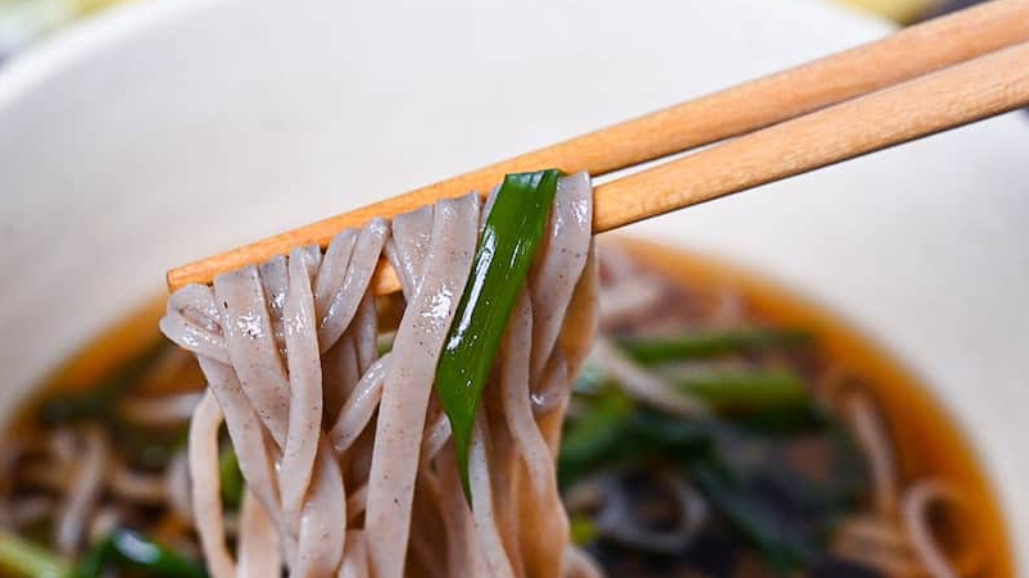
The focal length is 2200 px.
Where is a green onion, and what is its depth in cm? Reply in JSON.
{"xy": [490, 297], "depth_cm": 23.4}
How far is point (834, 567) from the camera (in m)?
0.31
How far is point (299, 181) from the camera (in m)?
0.35
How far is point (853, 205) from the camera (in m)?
0.33
